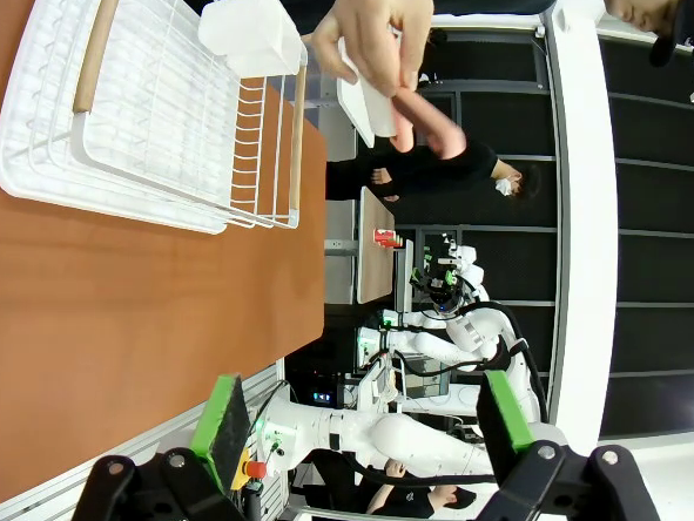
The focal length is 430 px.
i need the depth for pixel (553,203)
1) 18.71 m 2) 39.21 m 3) 4.26 m 4) 8.93 m
3)
i need the depth for pixel (511,275)
1) 8.24 m 2) 4.38 m
2)
i need the depth for pixel (550,86)
1) 6.63 m 2) 4.32 m 3) 10.16 m 4) 15.59 m
2)
i need the depth for pixel (314,371)
1) 1.01 m 2) 0.48 m 3) 2.15 m 4) 4.57 m
3)
i need the depth for pixel (664,333)
1) 1.00 m 2) 3.82 m 3) 1.96 m
2)
i need the depth for pixel (100,503)
1) 0.07 m 2) 0.12 m
1)
Pixel (187,54) is how far from the camera?
1) 0.30 m 2) 0.17 m 3) 0.54 m 4) 0.97 m
3)
How far would I have to move to get from pixel (550,86) to pixel (314,371) in a straight line?
1) 8.48 m 2) 2.14 m 3) 4.26 m
3)
